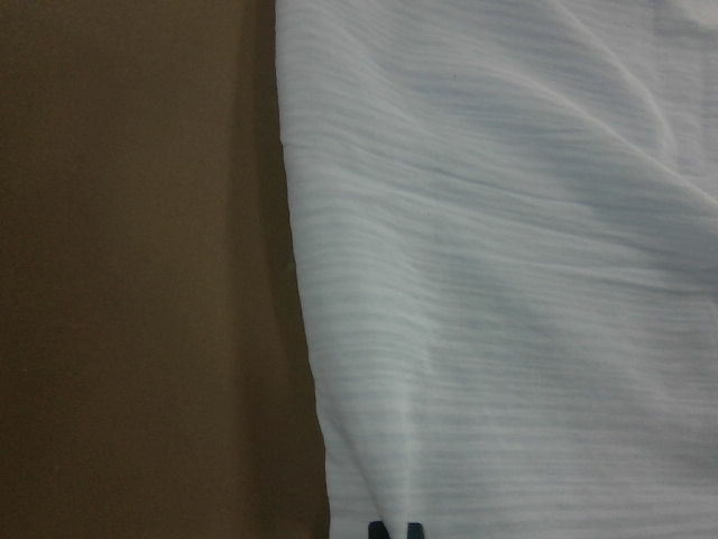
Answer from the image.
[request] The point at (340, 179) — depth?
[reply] 0.184 m
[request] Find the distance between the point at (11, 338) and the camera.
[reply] 0.163 m
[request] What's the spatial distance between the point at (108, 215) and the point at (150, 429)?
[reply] 0.073 m
